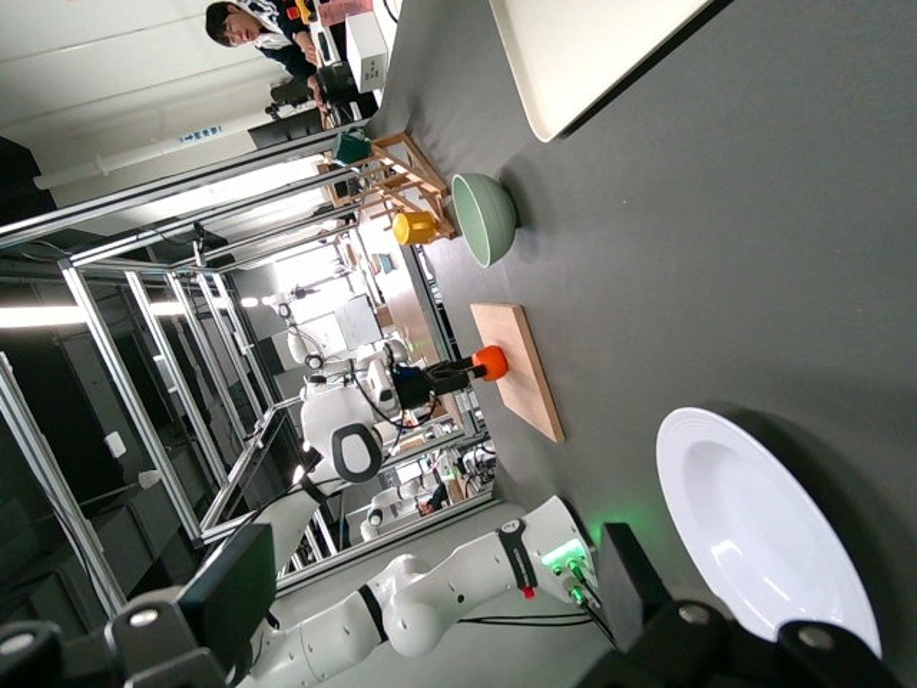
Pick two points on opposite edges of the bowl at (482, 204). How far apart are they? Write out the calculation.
True size ≈ 11.4 cm
Edge pixels: (472, 174), (500, 257)
Apparent size = √((500 - 472)² + (257 - 174)²) = 88 px
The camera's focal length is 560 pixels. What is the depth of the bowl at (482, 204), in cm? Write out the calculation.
Depth = focal length · true size / apparent size = 560 · 11.4 / 88 = 72.5 cm
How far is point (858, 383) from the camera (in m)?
0.309
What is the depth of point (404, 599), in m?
0.936
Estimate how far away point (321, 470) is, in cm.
87.6
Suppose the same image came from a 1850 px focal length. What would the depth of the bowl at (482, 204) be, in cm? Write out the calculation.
Depth = focal length · true size / apparent size = 1850 · 11.4 / 88 = 239.7 cm
